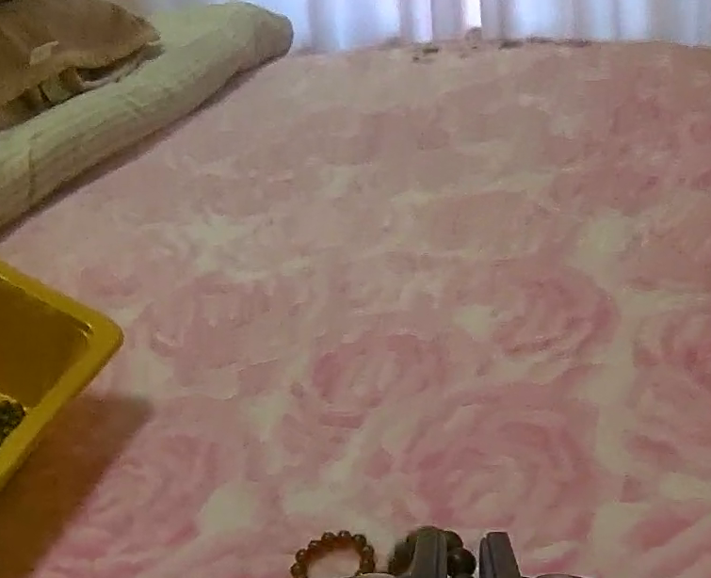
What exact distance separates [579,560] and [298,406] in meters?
0.16

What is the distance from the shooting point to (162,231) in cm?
60.2

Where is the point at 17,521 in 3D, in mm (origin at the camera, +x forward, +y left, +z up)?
(287, 161, -101)

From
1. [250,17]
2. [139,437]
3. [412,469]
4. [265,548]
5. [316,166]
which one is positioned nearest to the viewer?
[265,548]

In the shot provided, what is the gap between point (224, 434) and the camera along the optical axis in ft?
1.08

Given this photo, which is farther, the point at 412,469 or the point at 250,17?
the point at 250,17

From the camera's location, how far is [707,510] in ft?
0.76

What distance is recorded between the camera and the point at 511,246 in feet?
1.57

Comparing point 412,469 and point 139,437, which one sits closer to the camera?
point 412,469

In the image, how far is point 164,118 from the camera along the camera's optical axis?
929 mm

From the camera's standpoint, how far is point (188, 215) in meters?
0.63

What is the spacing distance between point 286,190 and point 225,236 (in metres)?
0.11

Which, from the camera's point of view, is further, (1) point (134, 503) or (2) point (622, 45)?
(2) point (622, 45)

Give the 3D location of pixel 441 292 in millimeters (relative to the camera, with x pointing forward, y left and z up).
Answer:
(429, -52, -2)

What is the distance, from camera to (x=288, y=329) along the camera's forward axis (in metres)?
0.41

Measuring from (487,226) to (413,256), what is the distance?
0.07 metres

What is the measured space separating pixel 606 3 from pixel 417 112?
1080mm

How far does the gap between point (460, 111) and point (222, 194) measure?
0.34m

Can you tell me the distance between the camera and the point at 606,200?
53.4 cm

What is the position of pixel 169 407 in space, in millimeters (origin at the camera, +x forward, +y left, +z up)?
(355, 98, -59)

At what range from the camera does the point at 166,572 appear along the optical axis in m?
0.25

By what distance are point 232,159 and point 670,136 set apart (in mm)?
474

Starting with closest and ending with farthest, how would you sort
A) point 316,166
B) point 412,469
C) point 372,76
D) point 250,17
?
point 412,469 → point 316,166 → point 372,76 → point 250,17
